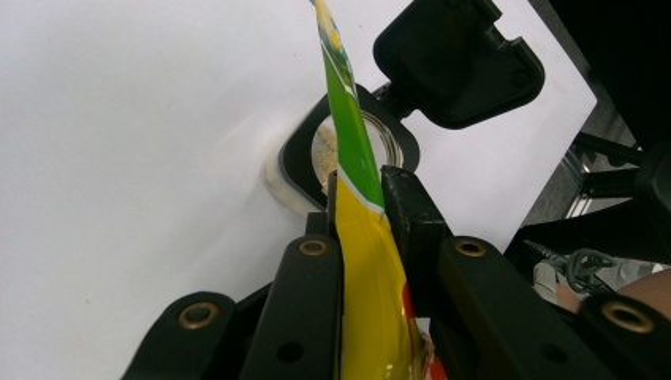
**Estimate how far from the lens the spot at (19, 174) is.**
21.1 cm

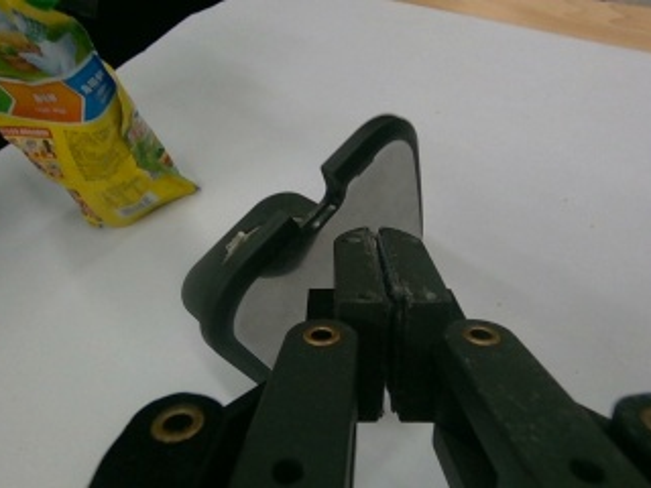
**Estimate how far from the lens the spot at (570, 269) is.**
23.4 cm

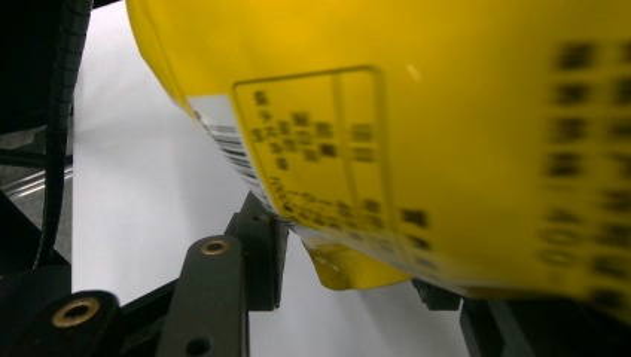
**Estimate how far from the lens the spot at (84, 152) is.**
20.3 cm

